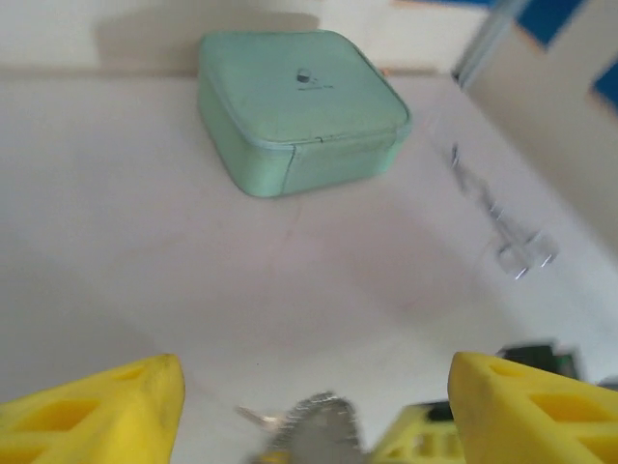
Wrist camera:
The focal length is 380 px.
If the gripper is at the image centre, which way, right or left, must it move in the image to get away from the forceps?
Left
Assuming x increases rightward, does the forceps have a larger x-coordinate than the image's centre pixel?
Yes
